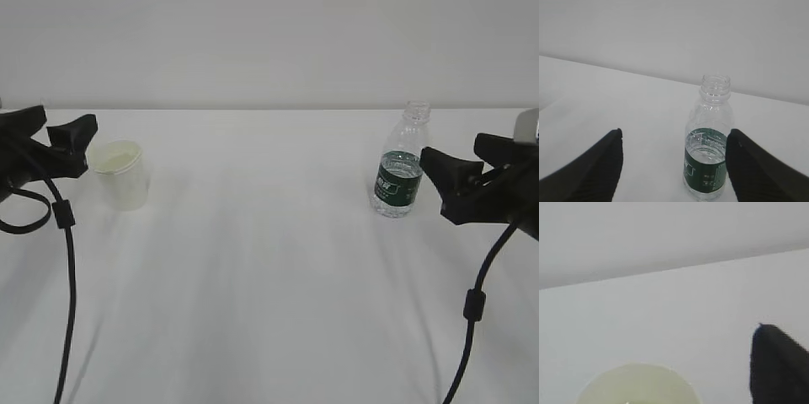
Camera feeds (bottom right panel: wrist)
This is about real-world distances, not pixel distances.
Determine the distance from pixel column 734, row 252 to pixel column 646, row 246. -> 12cm
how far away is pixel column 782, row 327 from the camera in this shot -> 43cm
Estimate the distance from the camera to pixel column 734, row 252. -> 55cm
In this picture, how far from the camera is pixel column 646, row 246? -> 50cm
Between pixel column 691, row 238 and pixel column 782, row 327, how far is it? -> 15cm
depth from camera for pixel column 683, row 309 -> 45cm
